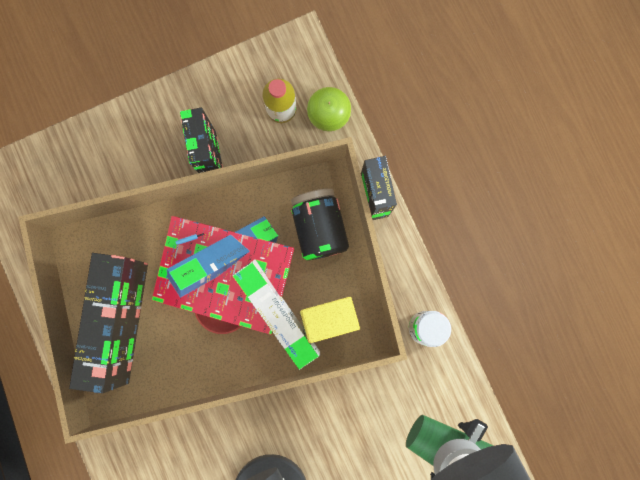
> Set the gripper width for the sponge seen at (329, 320): how wide is it (feet)?
I'd say 0.2 feet.
> The sponge seen at (329, 320): how long (feet)?
Approximately 0.3 feet.
> Camera distance of the sponge seen at (329, 320) (feet)?
4.3 feet.
